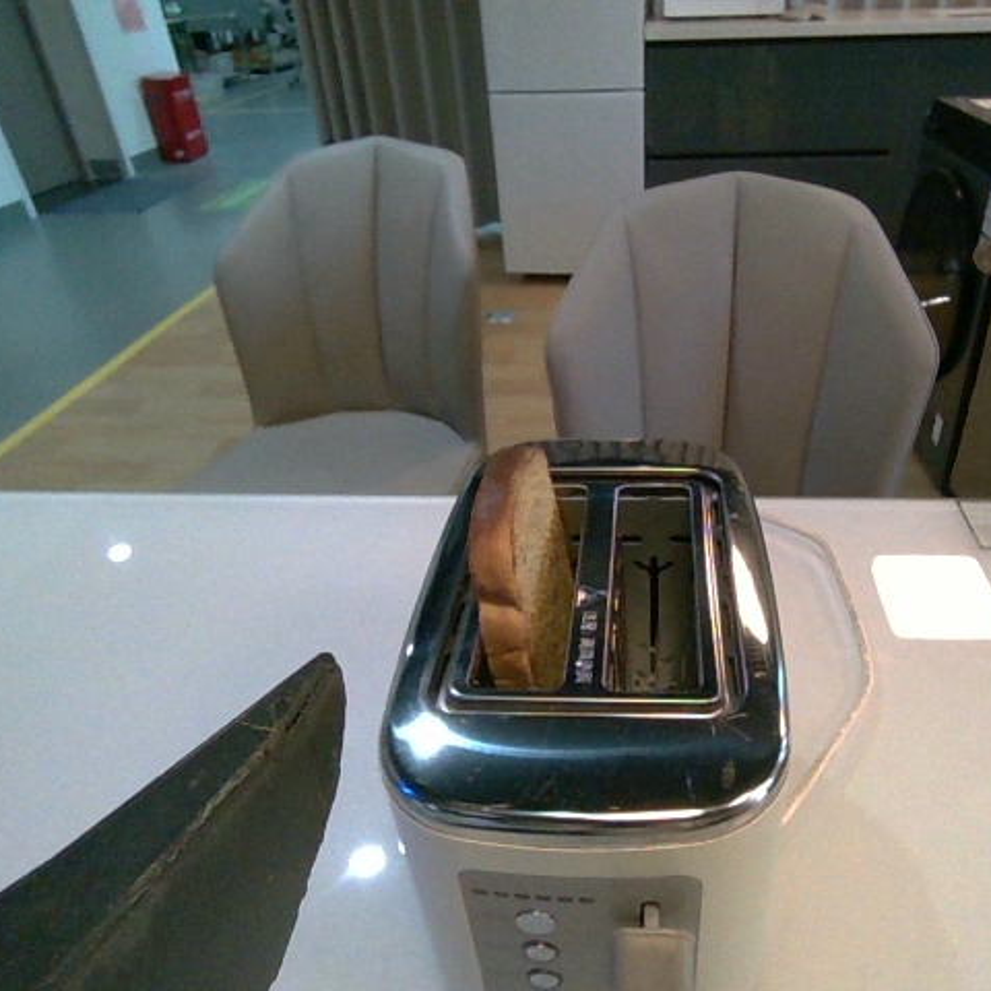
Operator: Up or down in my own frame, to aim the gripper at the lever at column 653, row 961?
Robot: down
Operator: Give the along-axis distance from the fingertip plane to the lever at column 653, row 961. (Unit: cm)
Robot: 10.2
